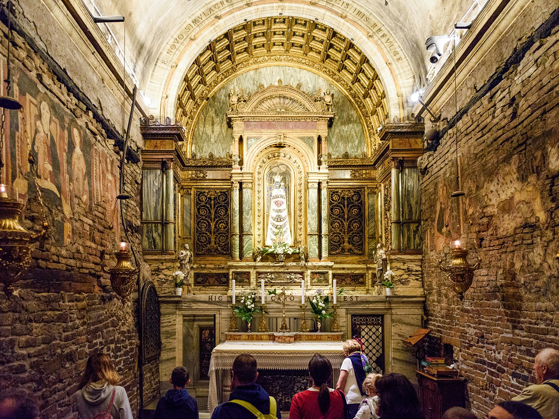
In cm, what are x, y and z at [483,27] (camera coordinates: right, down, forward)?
(314, -280, 775)

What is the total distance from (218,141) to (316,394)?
11.5 meters

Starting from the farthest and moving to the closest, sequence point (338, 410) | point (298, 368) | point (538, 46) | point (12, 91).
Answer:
point (298, 368) → point (538, 46) → point (12, 91) → point (338, 410)

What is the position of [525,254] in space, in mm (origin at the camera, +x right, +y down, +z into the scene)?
(3179, 577, 6525)

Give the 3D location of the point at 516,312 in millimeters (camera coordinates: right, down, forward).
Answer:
(3150, 1368, 6712)

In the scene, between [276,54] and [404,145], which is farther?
[276,54]

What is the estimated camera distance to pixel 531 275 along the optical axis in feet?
20.8

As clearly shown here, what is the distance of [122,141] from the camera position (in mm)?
9953

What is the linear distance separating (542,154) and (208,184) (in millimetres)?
9933

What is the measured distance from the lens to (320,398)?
3968mm

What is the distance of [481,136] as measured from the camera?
810cm

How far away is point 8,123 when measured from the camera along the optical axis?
5.21m

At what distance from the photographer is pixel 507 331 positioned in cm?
697

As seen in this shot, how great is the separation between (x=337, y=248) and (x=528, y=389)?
9.99m

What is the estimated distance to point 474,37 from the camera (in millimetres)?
8064

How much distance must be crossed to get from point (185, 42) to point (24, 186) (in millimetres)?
7764

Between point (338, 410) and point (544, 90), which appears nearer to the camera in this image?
point (338, 410)

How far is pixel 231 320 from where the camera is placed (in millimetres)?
10623

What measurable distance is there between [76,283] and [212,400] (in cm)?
316

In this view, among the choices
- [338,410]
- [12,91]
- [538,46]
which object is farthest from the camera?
[538,46]

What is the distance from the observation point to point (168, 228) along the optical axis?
11693 mm

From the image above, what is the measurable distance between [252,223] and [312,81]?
4.71 m

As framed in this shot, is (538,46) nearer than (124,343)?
Yes
